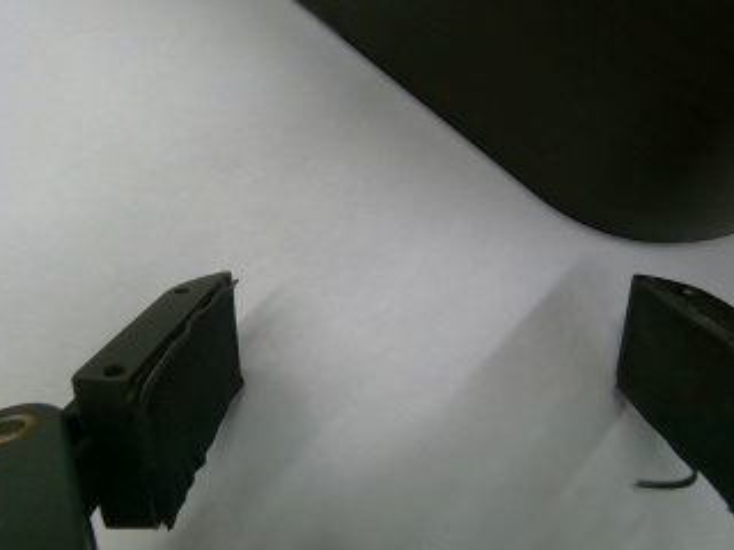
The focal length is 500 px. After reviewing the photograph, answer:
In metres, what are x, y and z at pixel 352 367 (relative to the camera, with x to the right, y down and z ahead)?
(-0.003, 0.019, 0.104)

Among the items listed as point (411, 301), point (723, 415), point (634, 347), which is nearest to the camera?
point (723, 415)

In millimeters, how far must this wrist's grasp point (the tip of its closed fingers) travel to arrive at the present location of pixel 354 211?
28

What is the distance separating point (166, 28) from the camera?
0.138m

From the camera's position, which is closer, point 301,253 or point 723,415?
point 723,415

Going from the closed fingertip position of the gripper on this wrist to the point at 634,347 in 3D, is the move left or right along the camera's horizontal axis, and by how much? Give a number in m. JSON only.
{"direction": "right", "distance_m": 0.033}

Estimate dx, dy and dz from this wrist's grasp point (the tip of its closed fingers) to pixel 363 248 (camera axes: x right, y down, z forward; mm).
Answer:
(-15, -14, 0)

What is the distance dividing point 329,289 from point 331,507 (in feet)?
0.144

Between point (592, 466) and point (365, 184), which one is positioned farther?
point (365, 184)

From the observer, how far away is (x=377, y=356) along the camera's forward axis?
0.343ft

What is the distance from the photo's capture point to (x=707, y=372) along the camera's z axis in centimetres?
6.9

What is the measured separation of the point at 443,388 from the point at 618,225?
0.053 m

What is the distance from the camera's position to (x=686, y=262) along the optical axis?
11.0 cm

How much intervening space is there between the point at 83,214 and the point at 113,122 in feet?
0.085

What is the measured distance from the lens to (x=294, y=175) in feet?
0.395

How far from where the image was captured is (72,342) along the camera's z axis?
4.23 inches

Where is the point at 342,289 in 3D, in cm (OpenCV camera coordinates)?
(-0.5, 0.3, 11.0)

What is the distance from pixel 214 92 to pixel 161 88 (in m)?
0.014

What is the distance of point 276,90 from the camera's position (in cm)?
12.9

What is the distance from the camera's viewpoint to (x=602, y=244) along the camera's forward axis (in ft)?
0.368

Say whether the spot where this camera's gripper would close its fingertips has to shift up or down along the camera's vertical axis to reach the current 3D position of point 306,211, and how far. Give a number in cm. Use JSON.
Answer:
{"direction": "up", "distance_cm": 2.2}

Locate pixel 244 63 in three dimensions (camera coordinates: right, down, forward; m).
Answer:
(-0.032, -0.056, 0.133)

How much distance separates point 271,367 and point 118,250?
4.5 cm

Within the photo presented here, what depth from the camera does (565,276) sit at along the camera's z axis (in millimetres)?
110

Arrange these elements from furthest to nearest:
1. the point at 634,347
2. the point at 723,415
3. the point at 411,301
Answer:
the point at 411,301 > the point at 634,347 > the point at 723,415

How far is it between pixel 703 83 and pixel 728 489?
2.25 inches
